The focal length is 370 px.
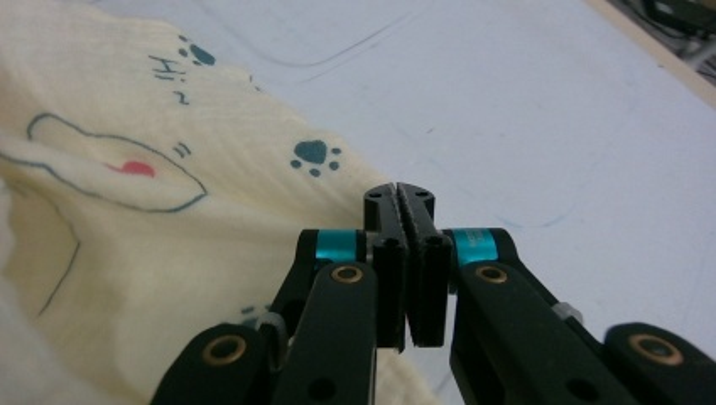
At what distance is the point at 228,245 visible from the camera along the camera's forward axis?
0.375 ft

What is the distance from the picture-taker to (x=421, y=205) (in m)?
0.097

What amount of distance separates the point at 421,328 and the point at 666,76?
28.7 cm

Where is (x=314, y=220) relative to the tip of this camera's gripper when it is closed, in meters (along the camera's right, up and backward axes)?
(-0.024, 0.000, -0.022)

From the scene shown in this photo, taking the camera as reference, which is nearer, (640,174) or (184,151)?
(184,151)

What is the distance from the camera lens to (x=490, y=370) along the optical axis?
2.53 inches

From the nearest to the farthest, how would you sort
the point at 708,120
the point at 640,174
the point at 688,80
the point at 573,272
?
the point at 573,272
the point at 640,174
the point at 708,120
the point at 688,80

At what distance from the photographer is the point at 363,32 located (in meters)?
0.195

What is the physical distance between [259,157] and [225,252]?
0.039 m

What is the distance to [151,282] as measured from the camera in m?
0.099

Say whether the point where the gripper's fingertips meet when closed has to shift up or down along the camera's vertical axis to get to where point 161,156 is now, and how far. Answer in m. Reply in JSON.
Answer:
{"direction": "up", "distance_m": 0.022}

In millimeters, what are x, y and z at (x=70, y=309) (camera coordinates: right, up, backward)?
(-73, -28, -93)

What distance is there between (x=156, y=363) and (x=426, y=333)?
6.8 cm

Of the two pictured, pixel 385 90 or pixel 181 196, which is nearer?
pixel 181 196

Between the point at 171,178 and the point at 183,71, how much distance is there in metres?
0.058

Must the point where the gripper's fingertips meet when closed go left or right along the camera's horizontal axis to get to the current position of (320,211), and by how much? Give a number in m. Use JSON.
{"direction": "left", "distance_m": 0.023}

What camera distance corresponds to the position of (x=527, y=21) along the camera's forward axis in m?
0.237

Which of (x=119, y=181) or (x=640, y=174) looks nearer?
(x=119, y=181)

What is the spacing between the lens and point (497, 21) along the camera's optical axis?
0.229 meters

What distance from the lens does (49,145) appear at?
11.0 centimetres

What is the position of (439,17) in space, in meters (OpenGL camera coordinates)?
(0.049, 0.109, -0.216)

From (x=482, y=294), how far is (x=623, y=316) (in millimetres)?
142

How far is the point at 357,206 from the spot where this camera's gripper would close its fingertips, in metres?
0.031

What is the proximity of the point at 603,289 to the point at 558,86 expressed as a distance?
0.395ft

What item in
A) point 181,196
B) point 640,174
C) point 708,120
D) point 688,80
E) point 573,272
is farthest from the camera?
point 688,80

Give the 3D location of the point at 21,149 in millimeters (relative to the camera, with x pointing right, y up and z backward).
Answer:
(-96, 15, -104)

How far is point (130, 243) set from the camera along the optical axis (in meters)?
0.102
